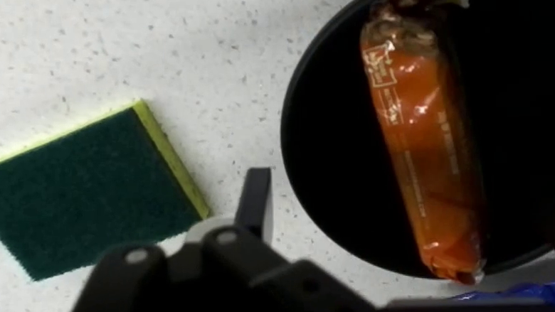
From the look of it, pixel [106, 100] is 262 millimetres from the camera.
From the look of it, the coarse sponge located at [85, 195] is 271 millimetres from the camera.
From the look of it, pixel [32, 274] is 302 millimetres from the camera.
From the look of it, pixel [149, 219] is 273 millimetres from the camera.
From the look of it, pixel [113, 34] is 245 millimetres from the camera.
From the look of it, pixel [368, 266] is 290 millimetres from the camera.
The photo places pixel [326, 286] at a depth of 92 millimetres.
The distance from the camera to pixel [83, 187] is 268 millimetres.
